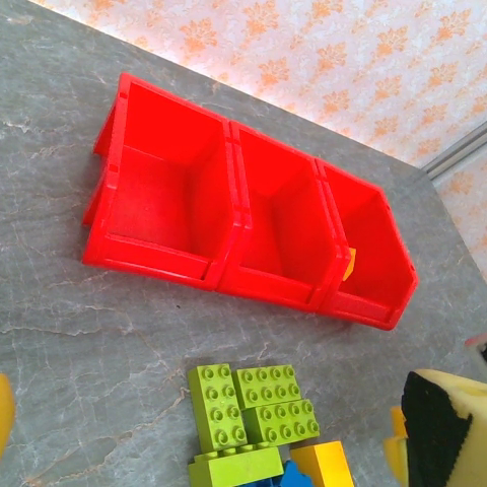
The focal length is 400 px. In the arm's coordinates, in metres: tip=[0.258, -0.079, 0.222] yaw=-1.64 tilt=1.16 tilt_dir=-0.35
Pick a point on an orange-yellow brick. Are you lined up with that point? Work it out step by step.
Orange-yellow brick: at (323, 462)
Going straight down, the gripper lands at: (25, 477)
Gap right in the image ≈ 0.220 m
Gap up in the image ≈ 0.019 m
Image right, in the arm's axes = (cos(yaw), sin(yaw)) = (cos(-1.64), sin(-1.64)) = (-0.069, -0.998)
Image up, in the arm's axes = (-sin(yaw), cos(yaw)) = (0.998, -0.069)
Move = gap right * image right + gap up * image up = 0.220 * (-0.069, -0.998) + 0.019 * (0.998, -0.069) = (0.004, -0.221) m
New position = tip + move = (0.258, -0.079) + (0.004, -0.221) = (0.262, -0.300) m
Distance to move = sqrt(0.004^2 + (-0.221)^2) = 0.221 m
Lined up (within 0.02 m)? 0.221 >= 0.02, so no
